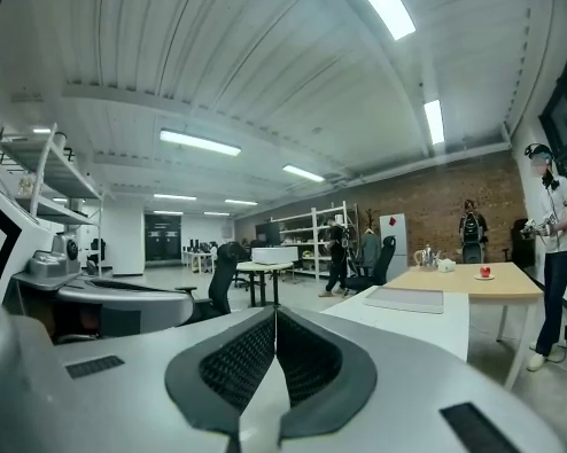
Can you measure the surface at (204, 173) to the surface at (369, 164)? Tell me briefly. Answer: Around 4.01 meters.
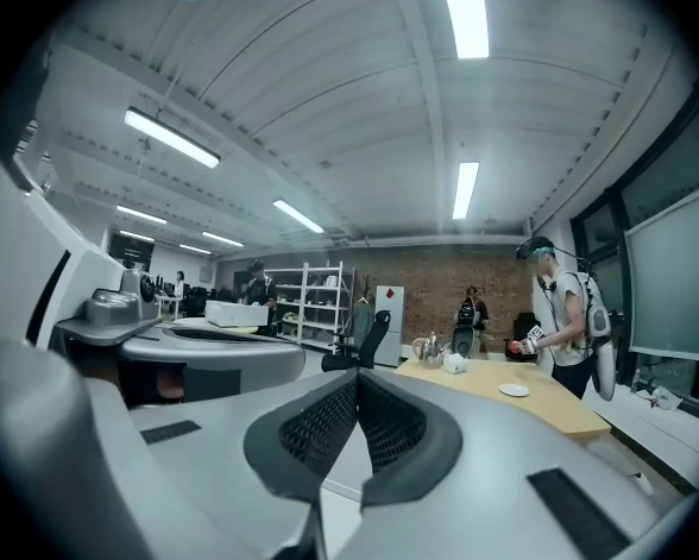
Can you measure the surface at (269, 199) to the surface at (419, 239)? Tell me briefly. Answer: Around 2.94 meters.
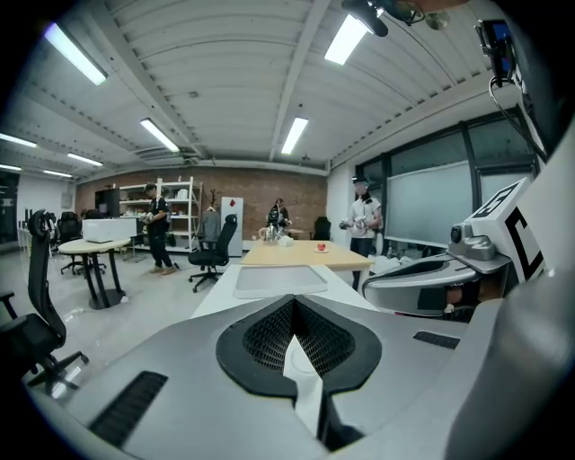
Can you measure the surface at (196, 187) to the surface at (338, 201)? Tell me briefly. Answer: Around 4.01 meters.
